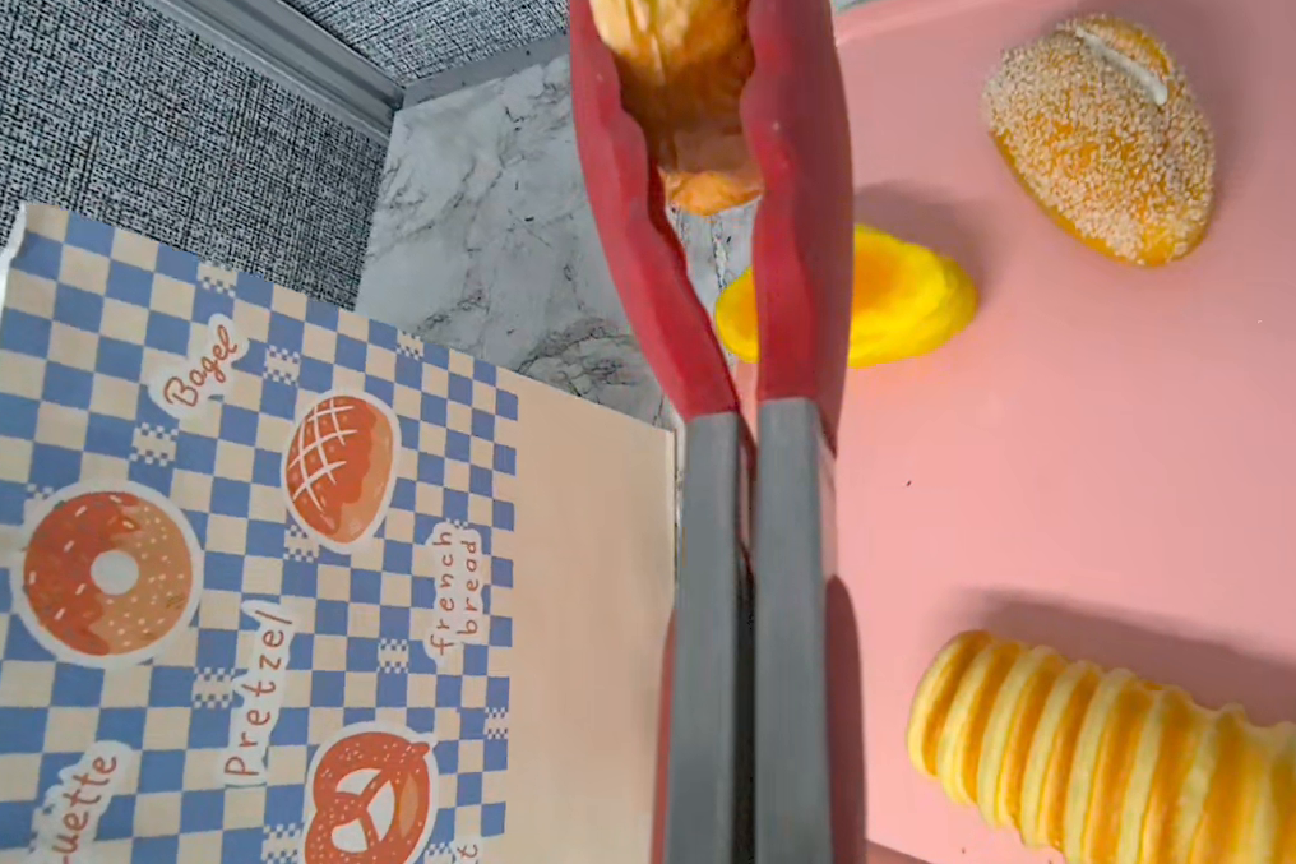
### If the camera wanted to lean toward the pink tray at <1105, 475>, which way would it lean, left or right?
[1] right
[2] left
[1] right

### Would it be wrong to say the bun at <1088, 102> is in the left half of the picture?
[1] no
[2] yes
[2] yes

